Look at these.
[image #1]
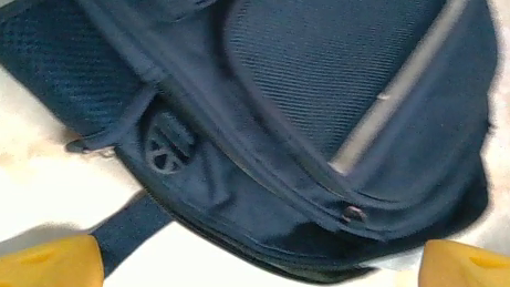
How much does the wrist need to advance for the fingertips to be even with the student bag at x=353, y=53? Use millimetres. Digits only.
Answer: 175
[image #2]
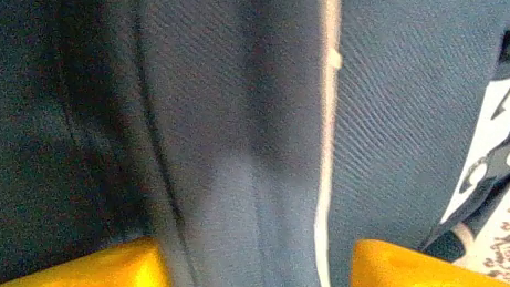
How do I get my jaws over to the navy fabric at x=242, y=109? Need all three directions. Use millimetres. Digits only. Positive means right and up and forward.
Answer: -4, 34, 6
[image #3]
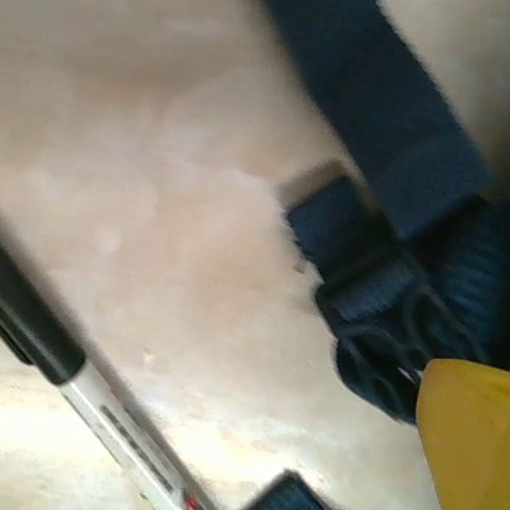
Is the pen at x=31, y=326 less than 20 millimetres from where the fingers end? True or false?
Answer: false
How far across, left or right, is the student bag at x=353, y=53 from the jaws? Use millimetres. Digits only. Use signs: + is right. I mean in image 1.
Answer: 55
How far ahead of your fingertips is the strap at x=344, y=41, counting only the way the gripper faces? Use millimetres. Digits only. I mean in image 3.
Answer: 65
